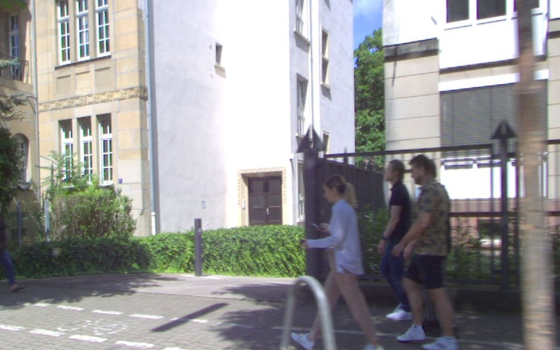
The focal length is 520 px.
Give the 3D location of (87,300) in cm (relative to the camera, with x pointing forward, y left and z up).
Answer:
(793, 307, -192)

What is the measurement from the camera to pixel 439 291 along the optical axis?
4.99 m

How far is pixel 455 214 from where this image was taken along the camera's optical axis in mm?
5254

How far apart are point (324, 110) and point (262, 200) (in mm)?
4680

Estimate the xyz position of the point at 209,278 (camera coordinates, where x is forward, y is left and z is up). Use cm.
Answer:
(1174, 163, -230)

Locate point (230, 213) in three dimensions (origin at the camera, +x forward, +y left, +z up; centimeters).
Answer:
(2128, 208, -153)

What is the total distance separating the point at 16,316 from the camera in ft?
22.5

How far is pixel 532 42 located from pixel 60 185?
597 inches

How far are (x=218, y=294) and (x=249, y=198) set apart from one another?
43.2 feet

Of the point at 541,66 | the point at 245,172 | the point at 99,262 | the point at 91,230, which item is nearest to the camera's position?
the point at 541,66

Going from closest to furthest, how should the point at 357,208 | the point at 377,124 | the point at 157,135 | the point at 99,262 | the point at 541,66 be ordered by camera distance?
1. the point at 541,66
2. the point at 357,208
3. the point at 99,262
4. the point at 157,135
5. the point at 377,124

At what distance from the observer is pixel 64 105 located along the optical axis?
56.4ft

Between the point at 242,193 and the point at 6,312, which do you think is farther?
the point at 242,193

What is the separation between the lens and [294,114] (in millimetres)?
20918

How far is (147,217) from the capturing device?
15983mm

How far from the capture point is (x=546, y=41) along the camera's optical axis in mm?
2783

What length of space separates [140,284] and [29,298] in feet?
7.10

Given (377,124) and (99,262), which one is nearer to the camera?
(99,262)

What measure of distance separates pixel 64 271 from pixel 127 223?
15.5ft

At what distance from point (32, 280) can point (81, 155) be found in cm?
744

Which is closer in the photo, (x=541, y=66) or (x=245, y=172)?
(x=541, y=66)

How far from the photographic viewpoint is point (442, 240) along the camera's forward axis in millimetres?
4976

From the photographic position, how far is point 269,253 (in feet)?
49.6
